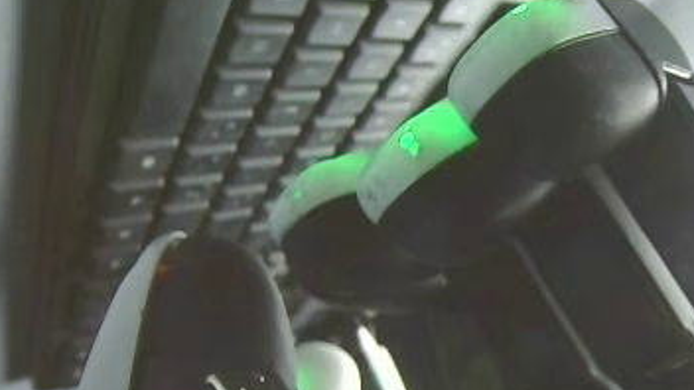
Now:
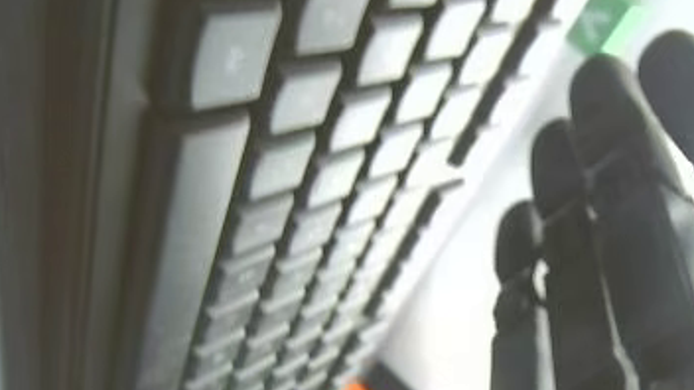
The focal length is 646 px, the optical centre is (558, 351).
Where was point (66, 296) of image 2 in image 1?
out of view
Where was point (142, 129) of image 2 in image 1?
out of view
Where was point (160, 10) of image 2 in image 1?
out of view
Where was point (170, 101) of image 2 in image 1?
out of view
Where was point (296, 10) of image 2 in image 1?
out of view
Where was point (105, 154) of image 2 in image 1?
out of view
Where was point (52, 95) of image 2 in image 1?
out of view
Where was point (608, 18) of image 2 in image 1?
out of view
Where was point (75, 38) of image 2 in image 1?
out of view
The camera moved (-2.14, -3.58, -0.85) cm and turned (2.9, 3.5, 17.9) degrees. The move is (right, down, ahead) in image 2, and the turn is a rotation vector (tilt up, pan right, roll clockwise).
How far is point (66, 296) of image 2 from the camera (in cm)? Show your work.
Match in image 1: out of view, so can't triangulate
Depth ≈ 14.3 cm
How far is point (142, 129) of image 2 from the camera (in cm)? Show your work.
Match in image 1: out of view, so can't triangulate
Depth ≈ 11.6 cm
